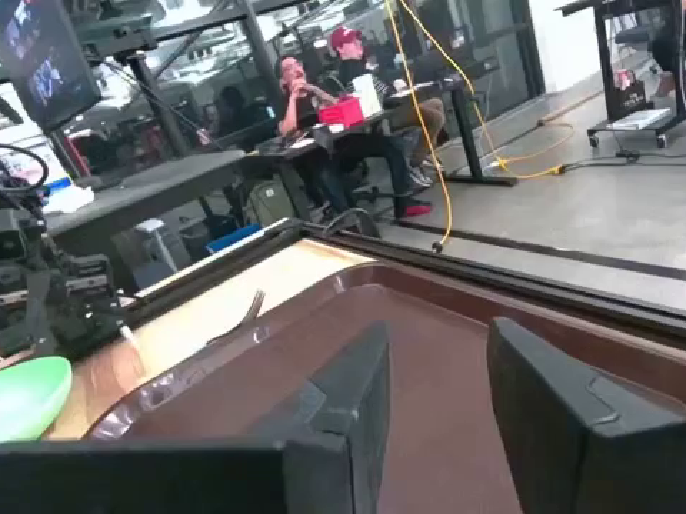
Input: Is it the surface at (150, 339) or the surface at (388, 147) that's closer to the camera? Reply in plain English.
Output: Of the surface at (150, 339) and the surface at (388, 147), the shallower in depth is the surface at (150, 339).
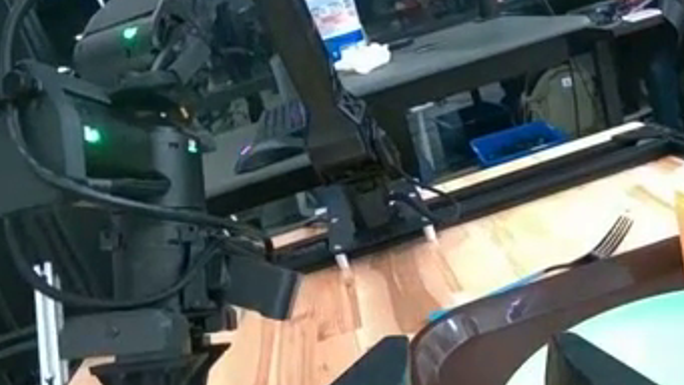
Input: Is it the surface at (223, 233) or the surface at (25, 359) that's closer to the camera? Reply in plain English.
Output: Of the surface at (223, 233) and the surface at (25, 359), the shallower in depth is the surface at (223, 233).
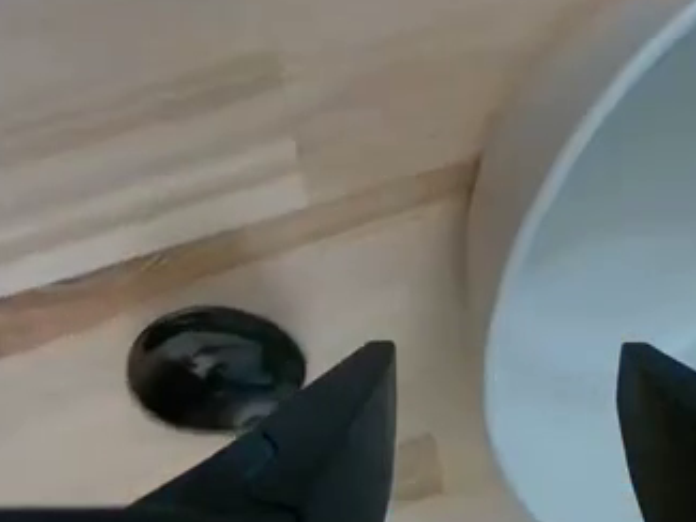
Input: Is it the surface at (13, 450) or the surface at (562, 60) that's closer to the camera? Reply in plain English.
Output: Of the surface at (13, 450) and the surface at (562, 60), the shallower in depth is the surface at (562, 60).
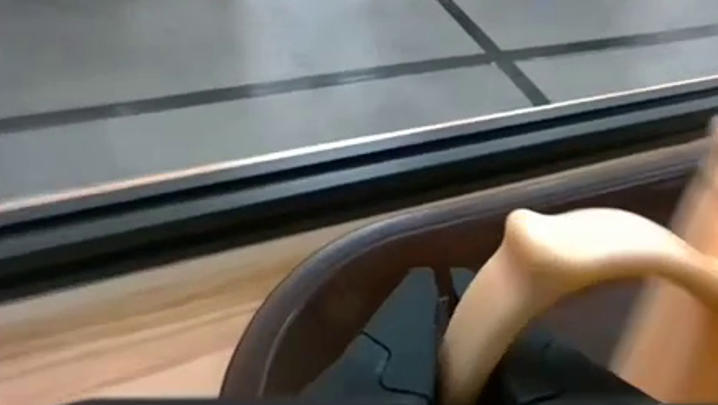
Input: Is it the surface at (579, 263) or the surface at (302, 358) that's closer to the camera? Reply in plain English.
Output: Of the surface at (579, 263) and the surface at (302, 358), the shallower in depth is the surface at (579, 263).
